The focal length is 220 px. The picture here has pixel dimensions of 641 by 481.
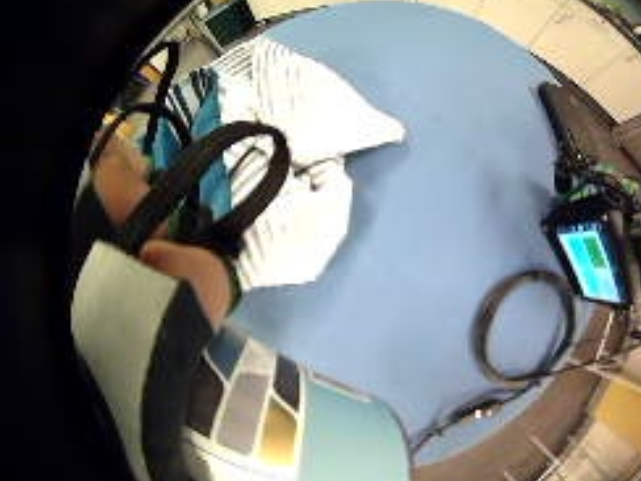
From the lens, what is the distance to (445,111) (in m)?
0.142

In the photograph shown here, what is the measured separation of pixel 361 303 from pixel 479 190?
129 millimetres

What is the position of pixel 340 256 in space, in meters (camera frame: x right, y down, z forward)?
(0.014, 0.011, 0.153)

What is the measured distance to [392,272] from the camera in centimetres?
14.6

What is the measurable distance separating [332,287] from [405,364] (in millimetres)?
85

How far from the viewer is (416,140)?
0.145 meters

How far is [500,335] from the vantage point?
5.18 inches

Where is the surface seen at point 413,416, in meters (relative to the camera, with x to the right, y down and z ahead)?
(0.069, 0.165, 0.141)

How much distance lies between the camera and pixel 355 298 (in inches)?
5.92

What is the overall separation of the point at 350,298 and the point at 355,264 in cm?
2.5

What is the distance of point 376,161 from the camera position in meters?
0.151

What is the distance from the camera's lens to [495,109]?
0.432 feet

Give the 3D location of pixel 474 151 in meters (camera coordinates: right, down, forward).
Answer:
(0.118, -0.079, 0.136)

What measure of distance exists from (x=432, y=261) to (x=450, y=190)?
0.057 meters

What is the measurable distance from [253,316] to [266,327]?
13 millimetres

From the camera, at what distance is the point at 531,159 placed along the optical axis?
0.402 ft

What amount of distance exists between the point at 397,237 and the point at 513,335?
0.498 feet

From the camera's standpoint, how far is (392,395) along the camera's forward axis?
0.473 feet
